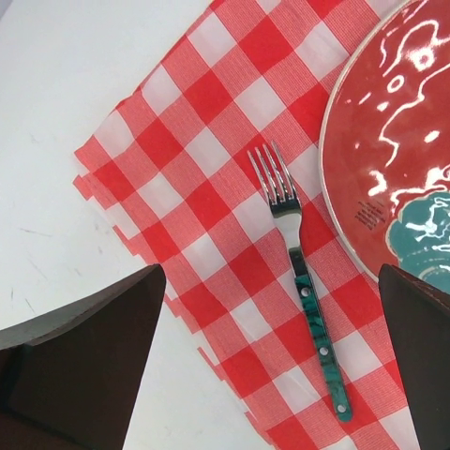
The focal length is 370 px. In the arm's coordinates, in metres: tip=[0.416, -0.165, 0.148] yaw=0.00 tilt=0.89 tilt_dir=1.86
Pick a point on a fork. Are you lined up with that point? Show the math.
Fork: at (278, 189)
Going straight down, the gripper lands at: (330, 246)
Error right in the image ≈ -0.039 m
Error up in the image ≈ 0.043 m
Image right, in the arm's axes = (cos(yaw), sin(yaw)) = (cos(0.00), sin(0.00)) = (1.000, 0.000)
Image up, in the arm's axes = (-sin(yaw), cos(yaw)) = (0.000, 1.000)
Move = error right * image right + error up * image up = -0.039 * (1.000, 0.000) + 0.043 * (0.000, 1.000) = (-0.039, 0.043) m
Target = tip + move = (0.416, -0.165) + (-0.039, 0.043) = (0.377, -0.122) m
Distance to move = sqrt((-0.039)^2 + 0.043^2) = 0.058 m
Lined up (within 0.02 m)? 0.058 >= 0.02, so no
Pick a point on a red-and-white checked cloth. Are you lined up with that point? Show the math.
Red-and-white checked cloth: at (247, 80)
Going straight down, the gripper lands at: (330, 246)
Error right in the image ≈ -0.061 m
Error up in the image ≈ 0.125 m
Image right, in the arm's axes = (cos(yaw), sin(yaw)) = (cos(0.00), sin(0.00)) = (1.000, 0.000)
Image up, in the arm's axes = (-sin(yaw), cos(yaw)) = (0.000, 1.000)
Move = error right * image right + error up * image up = -0.061 * (1.000, 0.000) + 0.125 * (0.000, 1.000) = (-0.061, 0.125) m
Target = tip + move = (0.416, -0.165) + (-0.061, 0.125) = (0.355, -0.040) m
Distance to move = sqrt((-0.061)^2 + 0.125^2) = 0.139 m
Lined up (within 0.02 m)? 0.139 >= 0.02, so no
